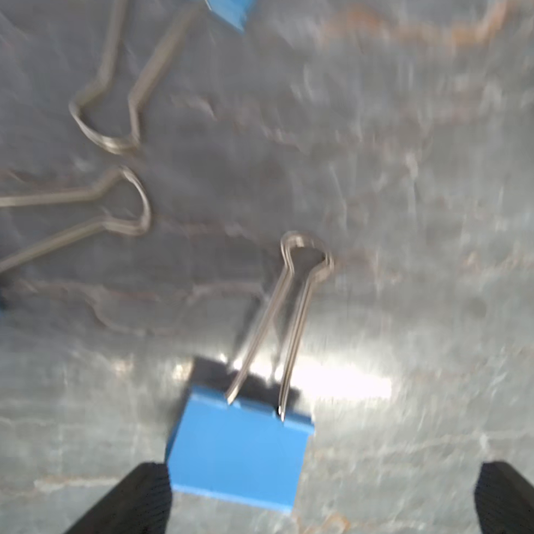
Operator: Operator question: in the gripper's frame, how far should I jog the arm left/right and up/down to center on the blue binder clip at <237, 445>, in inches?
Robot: left by 1.2 inches; down by 1.1 inches
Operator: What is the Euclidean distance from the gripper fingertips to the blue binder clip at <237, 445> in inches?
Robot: approx. 2.1 inches
